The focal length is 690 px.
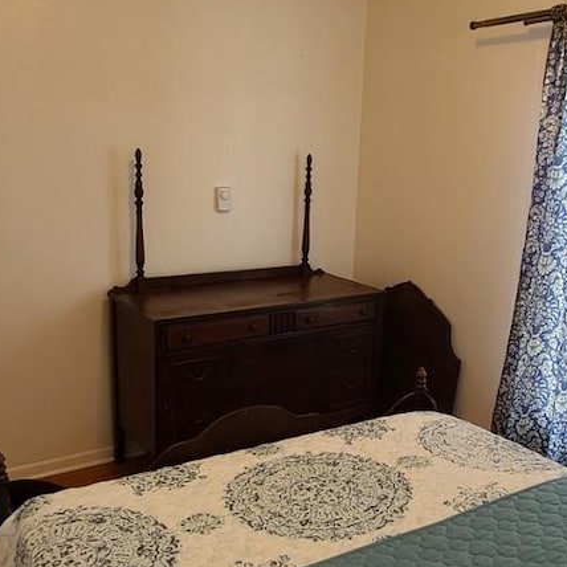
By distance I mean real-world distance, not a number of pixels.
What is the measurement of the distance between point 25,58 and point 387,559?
229cm

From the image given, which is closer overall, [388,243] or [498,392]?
[498,392]

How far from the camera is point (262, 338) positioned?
113 inches

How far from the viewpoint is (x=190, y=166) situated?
3109 millimetres

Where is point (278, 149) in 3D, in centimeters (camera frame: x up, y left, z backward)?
(65, 2, -334)

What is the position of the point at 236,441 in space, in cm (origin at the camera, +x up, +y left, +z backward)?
(-46, 13, -198)

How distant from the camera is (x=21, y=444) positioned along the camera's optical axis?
2976 millimetres

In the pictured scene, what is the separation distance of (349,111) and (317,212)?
539 millimetres

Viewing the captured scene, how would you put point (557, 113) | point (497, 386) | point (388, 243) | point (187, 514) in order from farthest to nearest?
point (388, 243)
point (497, 386)
point (557, 113)
point (187, 514)

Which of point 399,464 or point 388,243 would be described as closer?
point 399,464

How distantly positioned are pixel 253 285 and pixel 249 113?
0.80m

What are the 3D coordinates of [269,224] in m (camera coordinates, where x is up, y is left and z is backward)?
(0.29, 0.07, -3.39)

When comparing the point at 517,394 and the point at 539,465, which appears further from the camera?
the point at 517,394

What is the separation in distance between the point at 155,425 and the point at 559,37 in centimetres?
210

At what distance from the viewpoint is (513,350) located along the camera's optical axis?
2681 mm

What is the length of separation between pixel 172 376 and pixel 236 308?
378 mm

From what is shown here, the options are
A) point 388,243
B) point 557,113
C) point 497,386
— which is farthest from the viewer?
point 388,243

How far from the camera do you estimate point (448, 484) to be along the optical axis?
1.67 meters

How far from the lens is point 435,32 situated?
3.09 m

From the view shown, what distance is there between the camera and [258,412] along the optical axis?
2011mm

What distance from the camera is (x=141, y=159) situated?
2.97 m

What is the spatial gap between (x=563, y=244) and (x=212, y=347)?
4.61ft

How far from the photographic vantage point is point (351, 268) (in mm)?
3716
